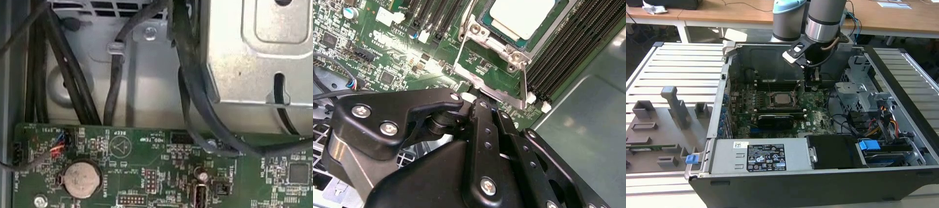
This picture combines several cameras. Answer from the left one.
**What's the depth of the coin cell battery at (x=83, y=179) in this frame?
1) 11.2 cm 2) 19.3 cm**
2)

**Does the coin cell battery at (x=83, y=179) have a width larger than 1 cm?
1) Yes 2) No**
1)

